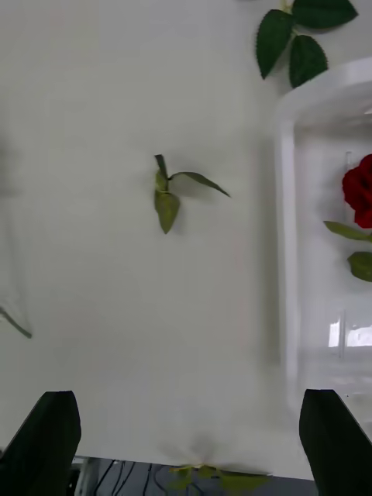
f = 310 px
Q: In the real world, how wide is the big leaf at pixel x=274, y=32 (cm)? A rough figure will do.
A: 3
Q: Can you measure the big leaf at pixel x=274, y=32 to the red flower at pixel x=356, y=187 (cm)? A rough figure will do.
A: 17
